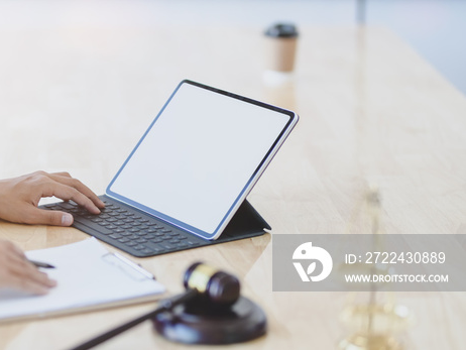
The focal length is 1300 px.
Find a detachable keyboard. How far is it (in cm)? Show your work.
Location: (150, 228)
Edges: (41, 206), (263, 232)
Apparent size = √((263 − 41)² + (232 − 206)²) = 224 px
True size ≈ 30.0 cm
Depth = focal length × true size ÷ apparent size = 1300 × 30.0 ÷ 224 = 174.1 cm
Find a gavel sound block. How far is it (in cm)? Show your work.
Location: (212, 311)
Edges: (156, 314), (264, 314)
Apparent size = 264 − 156 = 108 px
True size ≈ 12.0 cm
Depth = focal length × true size ÷ apparent size = 1300 × 12.0 ÷ 108 = 144.4 cm
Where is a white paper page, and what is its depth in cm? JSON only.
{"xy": [70, 292], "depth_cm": 153.3}
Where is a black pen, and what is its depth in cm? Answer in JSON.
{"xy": [32, 261], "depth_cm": 158.7}
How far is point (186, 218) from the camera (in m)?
1.755
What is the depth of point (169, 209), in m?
1.782
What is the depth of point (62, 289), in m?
1.538
